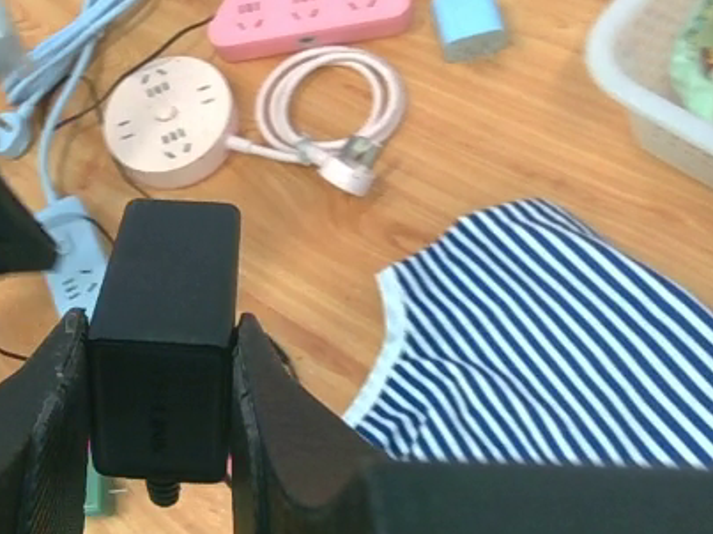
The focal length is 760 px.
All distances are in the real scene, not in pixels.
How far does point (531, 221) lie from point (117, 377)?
396 mm

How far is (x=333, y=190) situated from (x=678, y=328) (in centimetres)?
22.7

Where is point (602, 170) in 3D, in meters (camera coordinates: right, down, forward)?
(0.153, -0.063, 0.529)

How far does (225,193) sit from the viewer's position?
0.552 meters

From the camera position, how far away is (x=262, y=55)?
1.917 ft

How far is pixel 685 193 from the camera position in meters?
0.519

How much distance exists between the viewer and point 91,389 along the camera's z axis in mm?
126

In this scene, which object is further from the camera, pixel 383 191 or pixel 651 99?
pixel 383 191

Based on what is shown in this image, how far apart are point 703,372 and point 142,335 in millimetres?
364

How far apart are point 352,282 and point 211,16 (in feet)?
0.779

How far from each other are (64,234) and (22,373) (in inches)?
17.83

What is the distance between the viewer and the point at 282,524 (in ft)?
0.209

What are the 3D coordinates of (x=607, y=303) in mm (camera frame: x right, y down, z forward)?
(134, 19, 459)

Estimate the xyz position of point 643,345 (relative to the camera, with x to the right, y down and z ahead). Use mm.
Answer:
(147, 41, 445)

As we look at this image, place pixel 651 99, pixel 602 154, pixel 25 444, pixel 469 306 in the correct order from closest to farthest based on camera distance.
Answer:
pixel 25 444
pixel 651 99
pixel 469 306
pixel 602 154

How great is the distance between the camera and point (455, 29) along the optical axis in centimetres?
54.8

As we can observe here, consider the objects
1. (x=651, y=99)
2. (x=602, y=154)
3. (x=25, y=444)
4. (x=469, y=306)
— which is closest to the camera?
(x=25, y=444)

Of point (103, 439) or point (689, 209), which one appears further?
point (689, 209)

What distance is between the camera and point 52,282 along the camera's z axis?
0.509m

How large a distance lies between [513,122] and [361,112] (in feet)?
0.341

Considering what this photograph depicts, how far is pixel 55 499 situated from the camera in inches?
3.78

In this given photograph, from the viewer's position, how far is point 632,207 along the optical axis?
518 millimetres

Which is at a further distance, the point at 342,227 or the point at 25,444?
the point at 342,227
